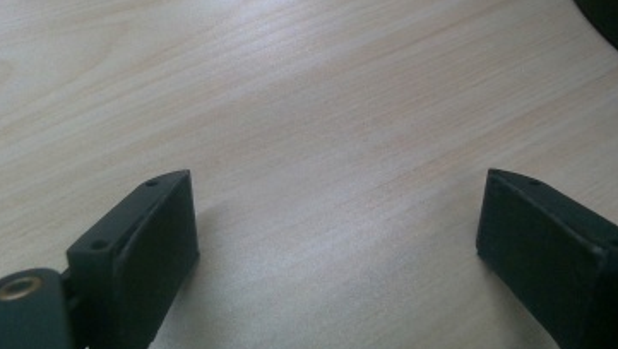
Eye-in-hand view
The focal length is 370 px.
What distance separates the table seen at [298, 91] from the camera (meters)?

Depth: 0.136 m.

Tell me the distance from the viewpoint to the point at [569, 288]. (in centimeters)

Roughly 6.9 cm.

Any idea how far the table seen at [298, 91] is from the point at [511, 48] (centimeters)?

It comes to 8.8 cm.

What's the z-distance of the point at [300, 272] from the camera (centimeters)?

10.6 cm from the camera.

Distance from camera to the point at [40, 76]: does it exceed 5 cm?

Yes

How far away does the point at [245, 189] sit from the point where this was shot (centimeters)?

Estimated at 11.7 cm.

